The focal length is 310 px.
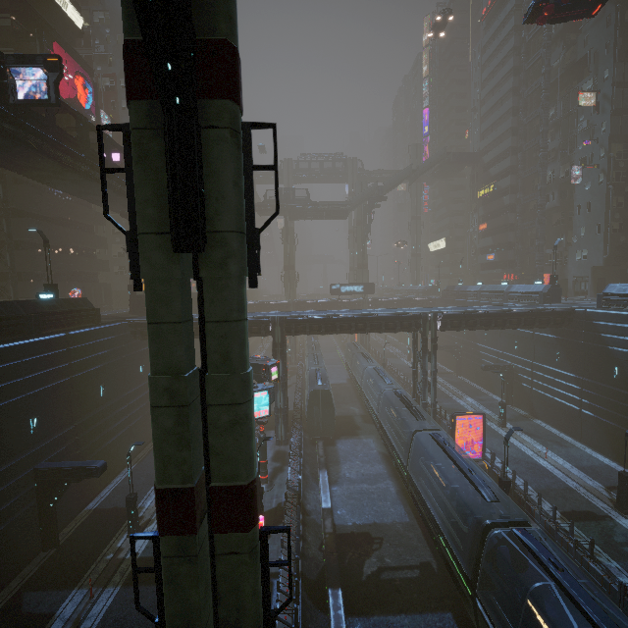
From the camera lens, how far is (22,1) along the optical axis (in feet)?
96.6

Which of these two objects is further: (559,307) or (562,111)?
(562,111)

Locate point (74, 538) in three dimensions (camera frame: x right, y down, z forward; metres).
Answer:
(-14.21, 13.28, 18.59)

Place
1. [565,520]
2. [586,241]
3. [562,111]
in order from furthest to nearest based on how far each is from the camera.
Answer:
[562,111]
[586,241]
[565,520]

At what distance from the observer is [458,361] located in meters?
48.8

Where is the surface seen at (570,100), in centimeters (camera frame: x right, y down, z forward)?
(3481, -2895, 4259)

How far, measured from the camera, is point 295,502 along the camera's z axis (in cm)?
2066

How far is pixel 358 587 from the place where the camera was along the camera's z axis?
16250 millimetres

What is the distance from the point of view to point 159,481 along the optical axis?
6758 mm

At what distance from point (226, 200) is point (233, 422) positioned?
15.1 ft

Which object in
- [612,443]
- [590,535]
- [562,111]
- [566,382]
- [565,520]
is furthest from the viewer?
[562,111]

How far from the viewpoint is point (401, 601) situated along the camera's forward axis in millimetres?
15500

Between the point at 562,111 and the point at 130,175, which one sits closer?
the point at 130,175

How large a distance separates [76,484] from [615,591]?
2985 cm

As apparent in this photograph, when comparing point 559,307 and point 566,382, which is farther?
point 566,382

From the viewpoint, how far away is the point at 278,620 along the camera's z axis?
13.0 metres

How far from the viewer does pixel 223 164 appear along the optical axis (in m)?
6.25

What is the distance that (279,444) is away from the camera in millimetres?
28750

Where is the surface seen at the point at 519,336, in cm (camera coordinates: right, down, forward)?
(2316, 249, 3538)

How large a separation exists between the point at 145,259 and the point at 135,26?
441cm

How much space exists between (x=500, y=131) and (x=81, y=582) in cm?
7184

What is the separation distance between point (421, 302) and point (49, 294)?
52.6 m

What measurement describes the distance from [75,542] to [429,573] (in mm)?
20195
